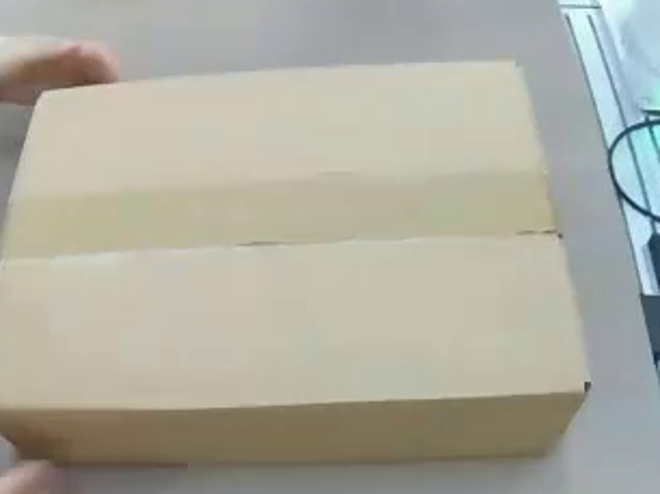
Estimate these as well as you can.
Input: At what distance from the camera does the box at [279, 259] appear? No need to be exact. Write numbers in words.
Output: four hundred fifty-two millimetres
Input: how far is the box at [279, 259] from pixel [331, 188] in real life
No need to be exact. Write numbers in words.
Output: fifty-nine millimetres
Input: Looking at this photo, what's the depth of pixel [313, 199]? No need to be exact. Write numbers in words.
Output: four hundred seventy-four millimetres
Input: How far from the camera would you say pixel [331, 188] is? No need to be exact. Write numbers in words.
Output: four hundred seventy-eight millimetres
